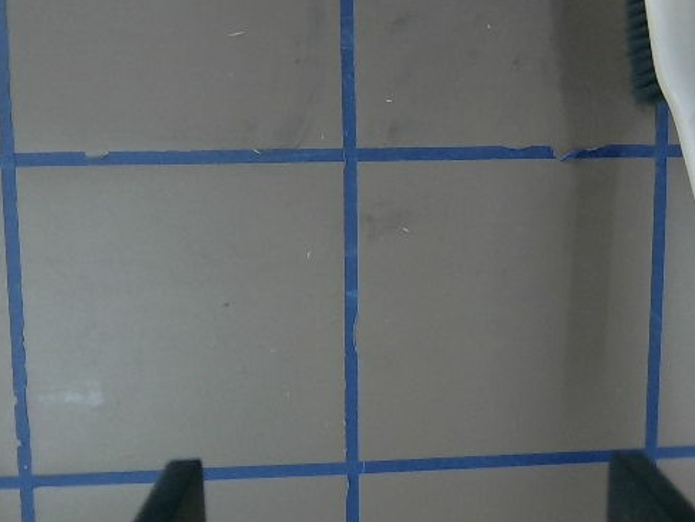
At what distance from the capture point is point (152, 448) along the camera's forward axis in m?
0.51

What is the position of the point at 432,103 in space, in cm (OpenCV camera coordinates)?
(6.2, -11.6, 48.3)

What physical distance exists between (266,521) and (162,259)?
21.7cm

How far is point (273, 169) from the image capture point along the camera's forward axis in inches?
19.00

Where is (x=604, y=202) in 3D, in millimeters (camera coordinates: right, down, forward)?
(195, -45, 502)

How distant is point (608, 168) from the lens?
498 mm

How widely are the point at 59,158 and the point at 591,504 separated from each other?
48.6cm

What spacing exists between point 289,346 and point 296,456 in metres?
0.09

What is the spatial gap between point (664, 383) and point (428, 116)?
0.925 feet

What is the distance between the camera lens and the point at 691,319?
0.52m

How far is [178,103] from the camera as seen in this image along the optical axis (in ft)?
1.55

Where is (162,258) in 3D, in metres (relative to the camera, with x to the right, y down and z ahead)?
(-0.135, -0.002, 0.487)

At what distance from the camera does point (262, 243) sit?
0.49 m

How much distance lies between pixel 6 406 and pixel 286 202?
0.26m

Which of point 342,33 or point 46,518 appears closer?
point 342,33

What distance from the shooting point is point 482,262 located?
1.649 ft

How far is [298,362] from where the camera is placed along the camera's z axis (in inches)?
19.87

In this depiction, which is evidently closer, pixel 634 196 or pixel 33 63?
pixel 33 63

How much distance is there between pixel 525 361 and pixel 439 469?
108mm

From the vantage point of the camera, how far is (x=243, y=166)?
48.1 cm

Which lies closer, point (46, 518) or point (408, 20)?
point (408, 20)
